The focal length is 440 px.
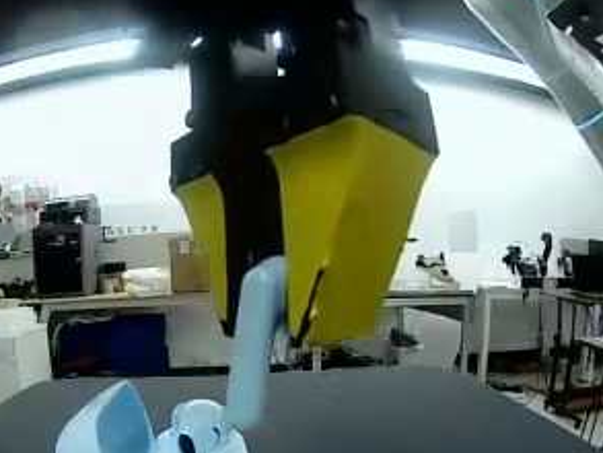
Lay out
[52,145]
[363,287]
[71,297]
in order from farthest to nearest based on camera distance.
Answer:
[52,145] > [71,297] > [363,287]

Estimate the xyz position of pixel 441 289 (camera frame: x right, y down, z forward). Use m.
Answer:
(0.794, 0.314, 2.350)

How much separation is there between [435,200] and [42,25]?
319.0 centimetres

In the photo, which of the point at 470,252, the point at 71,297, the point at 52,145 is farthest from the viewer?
the point at 52,145

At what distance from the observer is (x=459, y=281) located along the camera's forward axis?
8.500ft

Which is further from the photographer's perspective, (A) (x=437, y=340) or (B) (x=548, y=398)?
(A) (x=437, y=340)

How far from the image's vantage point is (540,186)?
344.8 centimetres

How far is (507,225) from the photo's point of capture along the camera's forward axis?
334.1cm

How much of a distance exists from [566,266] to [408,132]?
139.22 inches

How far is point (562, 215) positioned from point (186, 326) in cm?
337.9

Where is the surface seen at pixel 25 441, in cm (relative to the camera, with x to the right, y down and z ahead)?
(-28.2, 21.4, 34.1)

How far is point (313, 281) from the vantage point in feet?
0.23

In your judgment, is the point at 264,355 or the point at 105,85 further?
the point at 105,85

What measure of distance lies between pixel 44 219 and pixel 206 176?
114.36 inches

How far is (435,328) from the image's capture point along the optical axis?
302.5 centimetres

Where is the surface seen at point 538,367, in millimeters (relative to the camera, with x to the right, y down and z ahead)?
(2151, 1066, 3300)

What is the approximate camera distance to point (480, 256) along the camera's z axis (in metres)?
2.66

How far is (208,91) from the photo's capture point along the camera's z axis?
103mm

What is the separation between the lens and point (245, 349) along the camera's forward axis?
0.08m

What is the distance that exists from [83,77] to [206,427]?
3.60 meters

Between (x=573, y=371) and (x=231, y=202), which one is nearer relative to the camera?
(x=231, y=202)

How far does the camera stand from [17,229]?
9.097 ft
